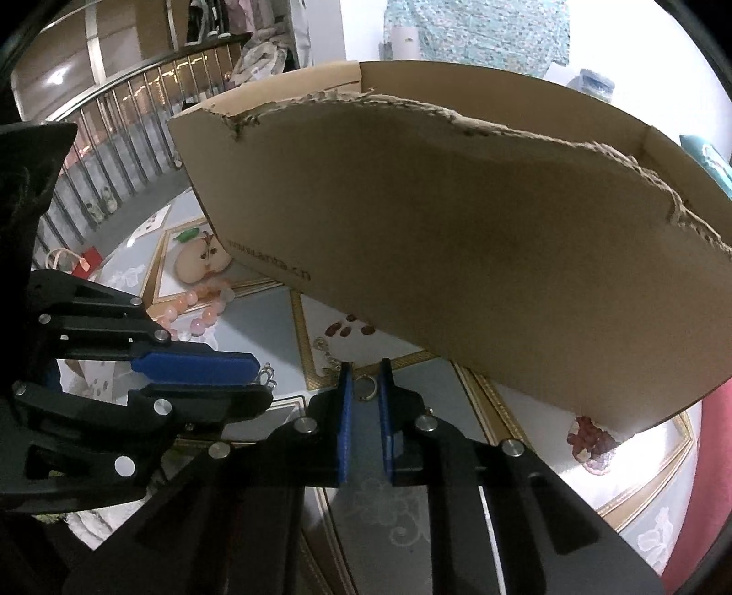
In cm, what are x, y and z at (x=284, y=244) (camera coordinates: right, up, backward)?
(-3.8, 2.9, -13.3)

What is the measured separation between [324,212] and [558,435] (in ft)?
0.481

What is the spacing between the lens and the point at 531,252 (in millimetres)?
64

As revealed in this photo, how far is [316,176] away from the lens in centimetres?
8.6

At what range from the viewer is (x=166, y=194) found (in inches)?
58.99

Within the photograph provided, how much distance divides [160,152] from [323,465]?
2.751 metres

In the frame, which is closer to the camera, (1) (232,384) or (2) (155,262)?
(1) (232,384)

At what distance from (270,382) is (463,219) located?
116 millimetres

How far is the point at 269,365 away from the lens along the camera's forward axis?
5.48 inches

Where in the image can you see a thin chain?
[325,349]

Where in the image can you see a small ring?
(366, 387)

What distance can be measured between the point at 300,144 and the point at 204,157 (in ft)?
0.238

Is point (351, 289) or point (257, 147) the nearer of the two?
point (257, 147)

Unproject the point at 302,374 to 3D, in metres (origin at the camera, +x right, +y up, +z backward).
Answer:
(-0.030, -0.036, -0.135)

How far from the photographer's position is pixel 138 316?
10.6 cm

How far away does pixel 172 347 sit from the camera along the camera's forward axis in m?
0.102

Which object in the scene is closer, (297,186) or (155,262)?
(297,186)

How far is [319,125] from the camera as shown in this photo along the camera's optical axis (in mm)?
69

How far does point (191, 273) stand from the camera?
193 mm
